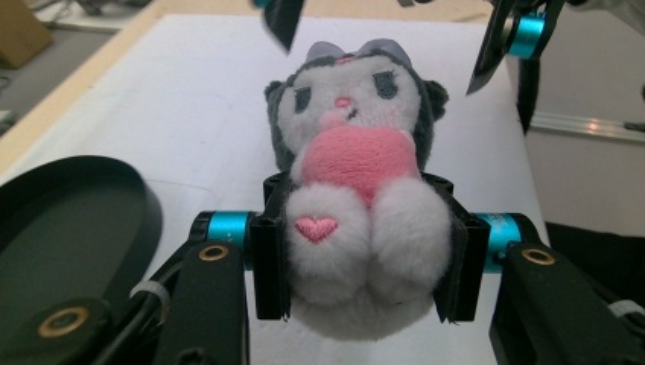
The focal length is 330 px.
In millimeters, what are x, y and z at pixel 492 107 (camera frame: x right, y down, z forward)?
(175, -78, 340)

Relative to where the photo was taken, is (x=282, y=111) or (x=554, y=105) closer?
(x=282, y=111)

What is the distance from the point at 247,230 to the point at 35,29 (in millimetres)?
2453

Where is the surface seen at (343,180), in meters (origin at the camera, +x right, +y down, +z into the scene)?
(0.005, -0.001, 0.078)

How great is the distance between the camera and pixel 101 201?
301 mm

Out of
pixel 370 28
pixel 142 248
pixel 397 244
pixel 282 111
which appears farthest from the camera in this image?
pixel 370 28

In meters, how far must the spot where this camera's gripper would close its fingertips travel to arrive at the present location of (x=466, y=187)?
0.203

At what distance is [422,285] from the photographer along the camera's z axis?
73 millimetres

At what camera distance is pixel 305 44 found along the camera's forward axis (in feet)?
1.443

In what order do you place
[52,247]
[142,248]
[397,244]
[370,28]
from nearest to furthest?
[397,244] → [142,248] → [52,247] → [370,28]

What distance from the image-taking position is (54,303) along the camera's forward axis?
245 millimetres

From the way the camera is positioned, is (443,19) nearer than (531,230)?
No

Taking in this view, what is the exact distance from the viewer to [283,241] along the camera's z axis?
7.7 centimetres

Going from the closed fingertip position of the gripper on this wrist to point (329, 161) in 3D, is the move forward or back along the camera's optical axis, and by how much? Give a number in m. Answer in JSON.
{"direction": "back", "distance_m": 0.034}

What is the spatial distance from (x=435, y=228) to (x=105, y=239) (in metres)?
0.294

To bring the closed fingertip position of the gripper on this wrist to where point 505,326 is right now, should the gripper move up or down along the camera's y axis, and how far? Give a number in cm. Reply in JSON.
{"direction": "down", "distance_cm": 2.4}

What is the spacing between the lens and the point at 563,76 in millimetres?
1152

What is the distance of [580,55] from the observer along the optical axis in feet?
3.978

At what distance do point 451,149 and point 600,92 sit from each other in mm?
1153

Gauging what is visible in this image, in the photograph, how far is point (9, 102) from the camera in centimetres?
155.1

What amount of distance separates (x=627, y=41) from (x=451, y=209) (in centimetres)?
169.3

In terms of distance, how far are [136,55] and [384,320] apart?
1.678 ft

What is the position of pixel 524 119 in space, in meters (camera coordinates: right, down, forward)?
(0.219, -0.069, 0.357)

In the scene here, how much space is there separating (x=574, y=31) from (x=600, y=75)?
11.69 inches

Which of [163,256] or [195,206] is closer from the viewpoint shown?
[163,256]

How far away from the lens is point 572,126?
100.8cm

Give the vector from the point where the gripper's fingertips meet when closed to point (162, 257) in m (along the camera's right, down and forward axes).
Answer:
(-0.138, 0.053, 0.149)
